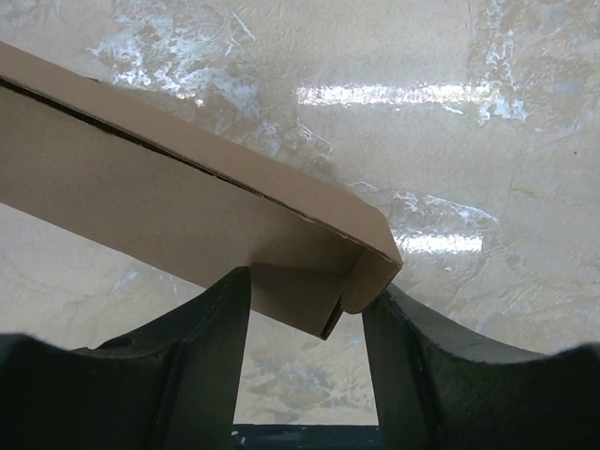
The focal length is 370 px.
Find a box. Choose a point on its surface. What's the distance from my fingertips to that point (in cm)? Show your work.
Where the fingertips would meet: at (304, 275), depth ≈ 14.9 cm
Box: at (111, 169), depth ≈ 13.9 cm
Forward = object depth − fingertip depth = 13.9 − 14.9 = -1.0 cm
Right of the fingertips ≈ -7.3 cm
Down from the fingertips ≈ -4.1 cm
Straight-line distance = √(forward² + right² + down²) = √((-1.0)² + (-7.3)² + (-4.1)²) = 8.4 cm
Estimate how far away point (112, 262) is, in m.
0.257
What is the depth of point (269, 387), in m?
0.274
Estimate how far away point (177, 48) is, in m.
0.223
